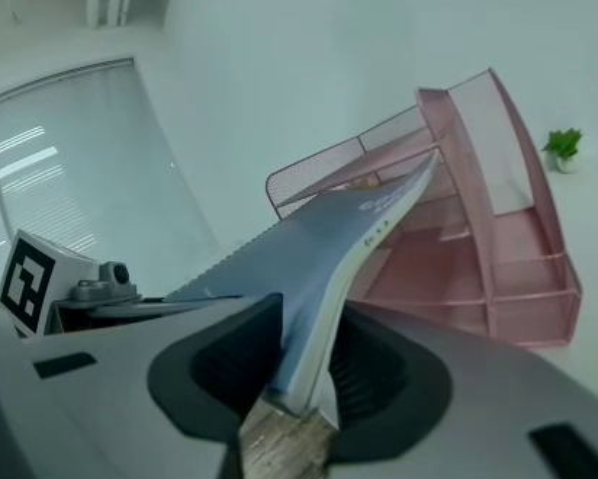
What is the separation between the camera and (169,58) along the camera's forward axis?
1.119 meters

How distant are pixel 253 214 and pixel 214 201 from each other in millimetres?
389

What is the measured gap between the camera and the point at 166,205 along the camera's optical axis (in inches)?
49.83

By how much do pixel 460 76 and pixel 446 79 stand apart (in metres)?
0.039

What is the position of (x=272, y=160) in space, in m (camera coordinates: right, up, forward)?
(-0.119, 0.341, 0.906)

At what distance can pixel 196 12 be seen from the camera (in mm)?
781

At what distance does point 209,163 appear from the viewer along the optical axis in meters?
1.221

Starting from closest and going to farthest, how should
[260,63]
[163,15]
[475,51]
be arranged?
[475,51] < [260,63] < [163,15]

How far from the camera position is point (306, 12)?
0.499m

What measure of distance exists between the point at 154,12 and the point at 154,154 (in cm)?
132.1

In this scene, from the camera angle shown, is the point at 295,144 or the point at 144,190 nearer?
the point at 295,144

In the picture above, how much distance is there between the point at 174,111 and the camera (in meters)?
1.249

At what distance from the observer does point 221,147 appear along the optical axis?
1089mm

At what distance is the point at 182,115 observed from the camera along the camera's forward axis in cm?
123.8

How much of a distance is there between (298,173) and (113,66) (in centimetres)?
178.4

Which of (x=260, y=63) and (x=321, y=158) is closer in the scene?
(x=321, y=158)

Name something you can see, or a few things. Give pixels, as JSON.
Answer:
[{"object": "notebook", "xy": [344, 238]}, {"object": "organizer", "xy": [491, 248]}, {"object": "small green plant", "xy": [562, 145]}]

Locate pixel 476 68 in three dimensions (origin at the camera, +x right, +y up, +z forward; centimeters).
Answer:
(44.2, 39.2, 34.0)
